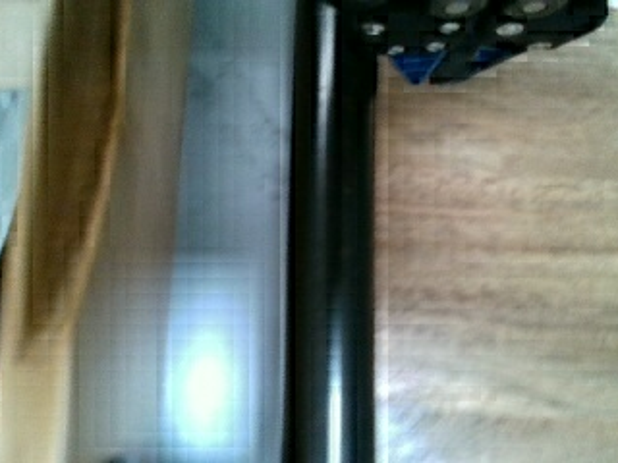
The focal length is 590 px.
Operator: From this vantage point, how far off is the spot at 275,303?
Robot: I'd say 21.5 cm.
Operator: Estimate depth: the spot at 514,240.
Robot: 21.6 cm.
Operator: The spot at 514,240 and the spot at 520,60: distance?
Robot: Approximately 7.0 cm.
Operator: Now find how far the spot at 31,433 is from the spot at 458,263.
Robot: Somewhere around 15.7 cm.
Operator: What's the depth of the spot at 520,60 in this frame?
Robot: Roughly 22.9 cm from the viewpoint.
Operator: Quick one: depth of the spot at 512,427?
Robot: The spot at 512,427 sits about 20.3 cm away.
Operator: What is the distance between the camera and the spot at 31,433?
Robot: 20.1 cm, roughly.
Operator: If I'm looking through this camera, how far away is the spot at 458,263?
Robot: 21.3 cm.
